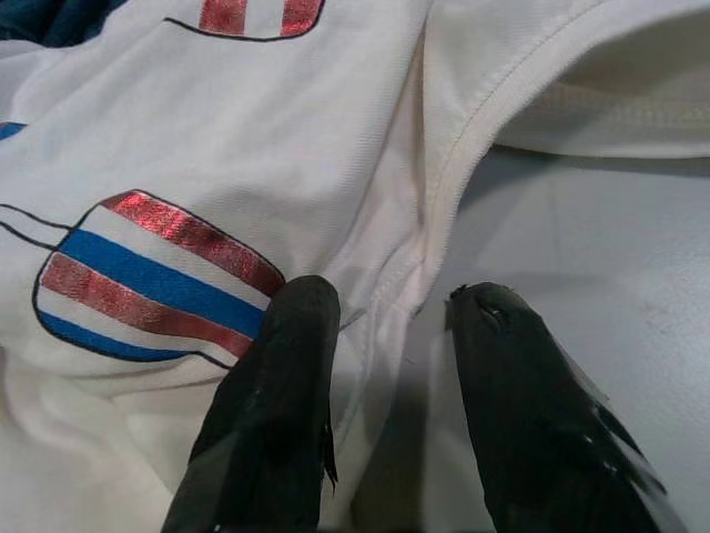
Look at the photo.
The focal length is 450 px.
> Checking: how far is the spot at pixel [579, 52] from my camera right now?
about 79 mm
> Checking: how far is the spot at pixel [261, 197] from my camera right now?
about 96 mm
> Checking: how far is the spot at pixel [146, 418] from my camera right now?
about 102 mm
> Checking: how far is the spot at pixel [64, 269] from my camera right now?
about 89 mm
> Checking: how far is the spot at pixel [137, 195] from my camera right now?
about 92 mm
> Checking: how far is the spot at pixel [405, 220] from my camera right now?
about 111 mm
